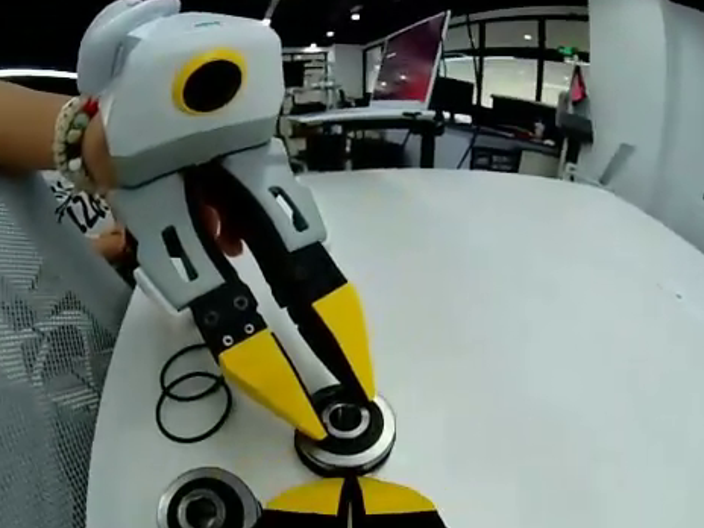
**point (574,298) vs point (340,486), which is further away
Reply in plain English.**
I'd go with point (574,298).

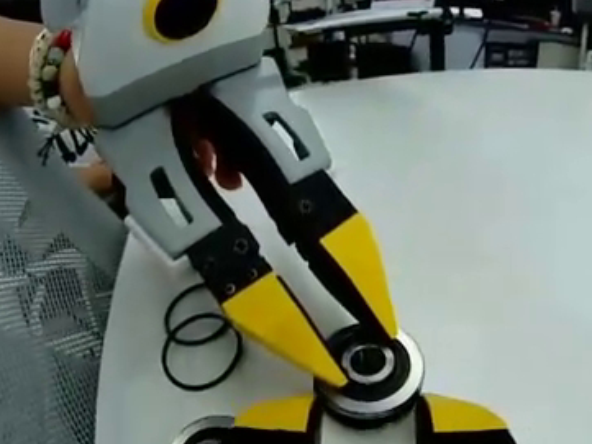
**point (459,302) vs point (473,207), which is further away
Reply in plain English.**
I'd go with point (473,207).

